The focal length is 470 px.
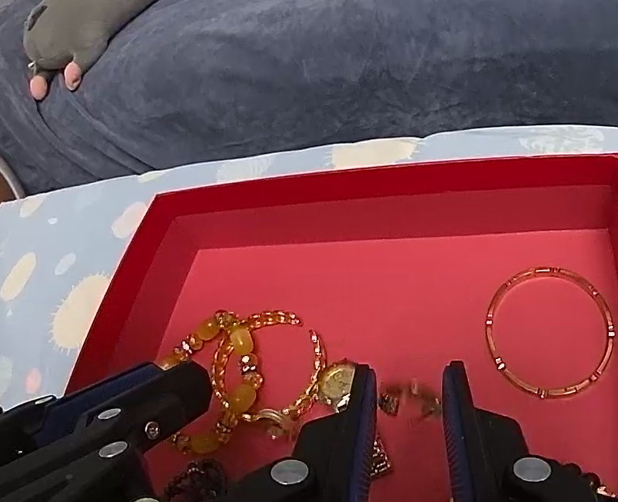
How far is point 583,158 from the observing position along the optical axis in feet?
0.555

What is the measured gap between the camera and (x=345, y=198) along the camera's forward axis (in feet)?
0.744

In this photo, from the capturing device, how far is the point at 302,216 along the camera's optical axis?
0.800 ft

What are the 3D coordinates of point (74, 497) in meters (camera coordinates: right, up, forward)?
(-0.046, -0.043, 0.072)

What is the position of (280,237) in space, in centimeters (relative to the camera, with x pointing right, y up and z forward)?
(-1.6, 0.8, 26.2)

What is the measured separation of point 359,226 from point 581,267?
110 millimetres

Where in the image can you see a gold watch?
[340, 381]

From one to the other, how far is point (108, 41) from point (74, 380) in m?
0.953

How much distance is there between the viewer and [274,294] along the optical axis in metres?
0.247

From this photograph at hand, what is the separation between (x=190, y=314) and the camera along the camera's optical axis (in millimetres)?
262

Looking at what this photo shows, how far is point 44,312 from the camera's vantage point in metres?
0.332

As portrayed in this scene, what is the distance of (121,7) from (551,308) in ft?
3.550

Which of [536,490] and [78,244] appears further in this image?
[78,244]

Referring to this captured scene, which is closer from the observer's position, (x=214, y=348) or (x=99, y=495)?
(x=99, y=495)

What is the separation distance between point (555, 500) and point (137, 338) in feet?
0.736

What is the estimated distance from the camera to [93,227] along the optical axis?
1.235ft

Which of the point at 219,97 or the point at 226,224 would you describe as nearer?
the point at 226,224

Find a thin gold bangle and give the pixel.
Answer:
(550, 335)

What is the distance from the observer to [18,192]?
1.080 meters
